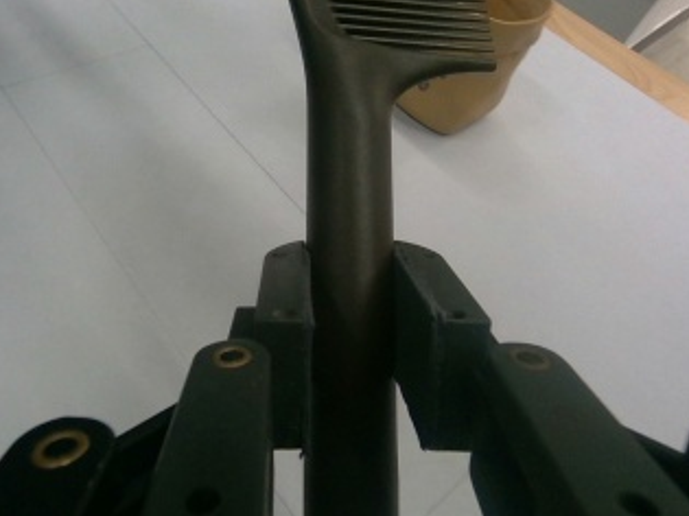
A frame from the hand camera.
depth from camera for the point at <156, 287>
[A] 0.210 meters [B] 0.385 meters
A
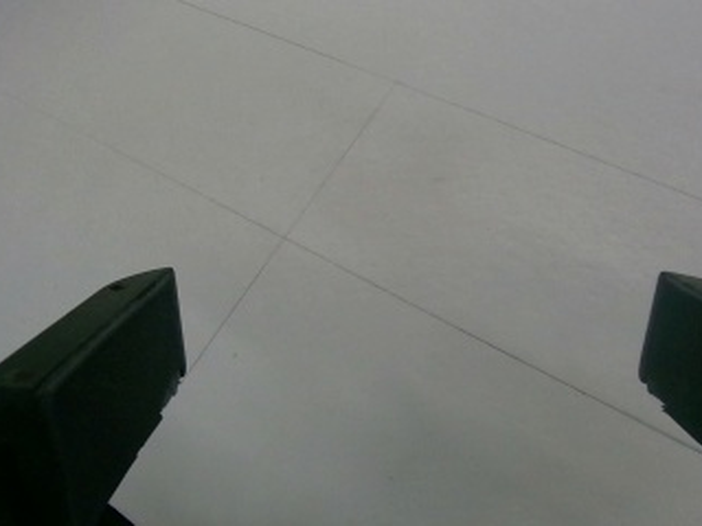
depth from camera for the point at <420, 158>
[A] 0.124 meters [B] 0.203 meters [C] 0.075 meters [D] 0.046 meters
B
